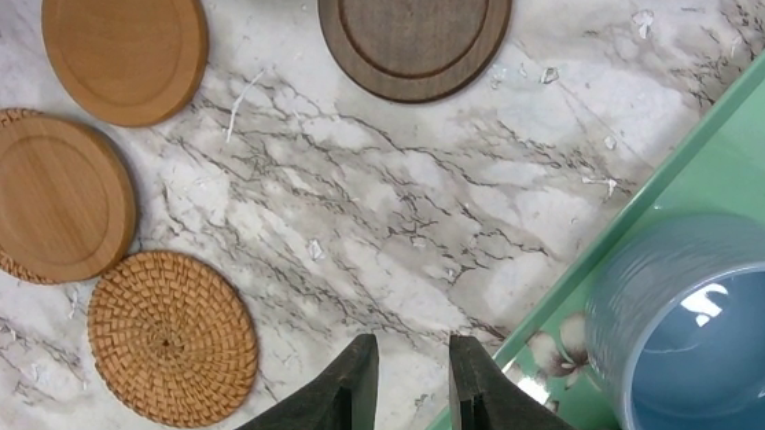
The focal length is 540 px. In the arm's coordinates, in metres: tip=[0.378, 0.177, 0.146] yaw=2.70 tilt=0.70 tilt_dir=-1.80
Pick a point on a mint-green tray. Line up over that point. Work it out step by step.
Mint-green tray: at (745, 161)
Going straight down, the gripper lands at: (465, 264)
Offset right in the picture ≈ 0.125 m
Offset up in the picture ≈ 0.051 m
Picture right, in the arm's axes = (cos(yaw), sin(yaw)) = (cos(2.70), sin(2.70)) = (-0.904, 0.427)
Picture up, in the arm's axes = (-sin(yaw), cos(yaw)) = (-0.427, -0.904)
Move = offset right × picture right + offset up × picture up = 0.125 × (-0.904, 0.427) + 0.051 × (-0.427, -0.904) = (-0.135, 0.007) m
New position = tip + move = (0.378, 0.177) + (-0.135, 0.007) = (0.243, 0.184) m
Distance to move = √((-0.135)² + 0.007²) = 0.135 m
Lined up before moving (within 0.02 m)? 0.135 ≥ 0.02, so no
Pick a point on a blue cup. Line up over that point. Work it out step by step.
Blue cup: at (724, 330)
Going straight down, the gripper lands at: (465, 264)
Offset right in the picture ≈ 0.124 m
Offset up in the picture ≈ -0.026 m
Picture right, in the arm's axes = (cos(yaw), sin(yaw)) = (cos(2.70), sin(2.70)) = (-0.904, 0.427)
Picture up, in the arm's axes = (-sin(yaw), cos(yaw)) = (-0.427, -0.904)
Move = offset right × picture right + offset up × picture up = 0.124 × (-0.904, 0.427) + (-0.026) × (-0.427, -0.904) = (-0.101, 0.076) m
New position = tip + move = (0.378, 0.177) + (-0.101, 0.076) = (0.277, 0.253) m
Distance to move = √((-0.101)² + 0.076²) = 0.126 m
Lined up before moving (within 0.02 m)? 0.126 ≥ 0.02, so no
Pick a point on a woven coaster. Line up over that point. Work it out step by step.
Woven coaster: at (170, 335)
Going straight down, the gripper lands at: (465, 264)
Offset right in the picture ≈ -0.169 m
Offset up in the picture ≈ -0.045 m
Picture right, in the arm's axes = (cos(yaw), sin(yaw)) = (cos(2.70), sin(2.70)) = (-0.904, 0.427)
Picture up, in the arm's axes = (-sin(yaw), cos(yaw)) = (-0.427, -0.904)
Move = offset right × picture right + offset up × picture up = -0.169 × (-0.904, 0.427) + (-0.045) × (-0.427, -0.904) = (0.172, -0.031) m
New position = tip + move = (0.378, 0.177) + (0.172, -0.031) = (0.550, 0.146) m
Distance to move = √(0.172² + (-0.031)²) = 0.175 m
Lined up before moving (within 0.02 m)? 0.175 ≥ 0.02, so no
